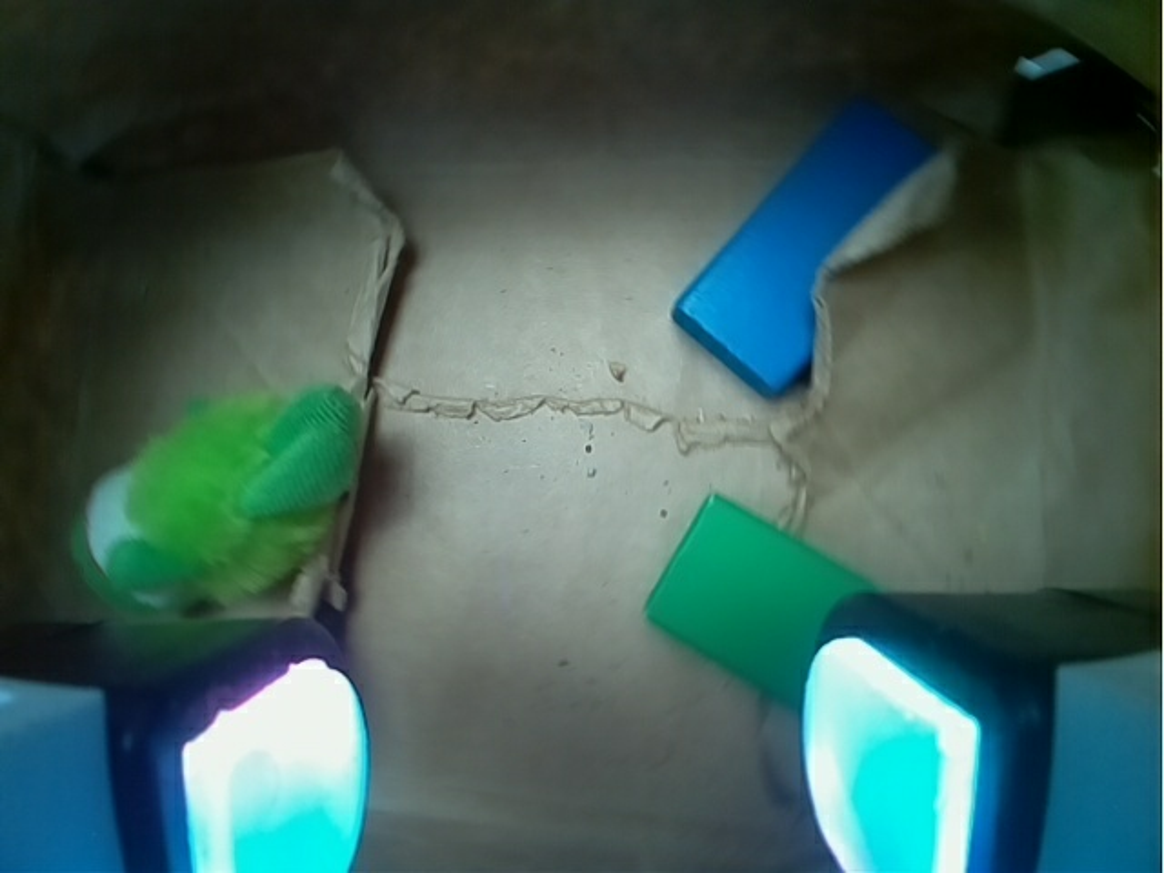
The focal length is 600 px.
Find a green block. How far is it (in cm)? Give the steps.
Pixel: (746, 592)
Edge pixels: (717, 661), (793, 539)
Apparent size = sqrt((793 - 717)**2 + (661 - 539)**2) = 144 px
Real size ~ 2.8 cm
Distance from the camera = focal length * real size / apparent size = 600 * 2.8 / 144 = 11.7 cm
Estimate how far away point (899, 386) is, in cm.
12.5
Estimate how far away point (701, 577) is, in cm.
11.8
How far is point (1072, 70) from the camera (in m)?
0.103
